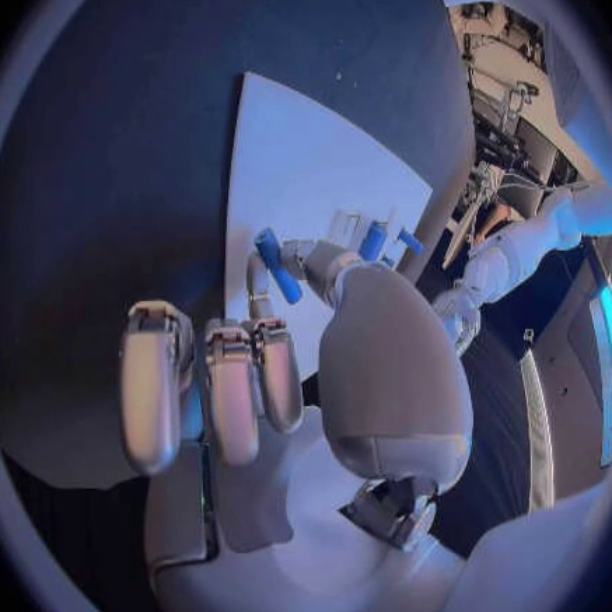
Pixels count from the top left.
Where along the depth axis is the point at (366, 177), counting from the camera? 17.3 cm
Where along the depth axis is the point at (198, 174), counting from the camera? 8.6 cm
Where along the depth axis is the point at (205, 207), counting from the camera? 10.0 cm
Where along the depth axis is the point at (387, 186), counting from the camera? 20.5 cm
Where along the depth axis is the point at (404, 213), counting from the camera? 27.5 cm
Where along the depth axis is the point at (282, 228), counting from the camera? 14.4 cm
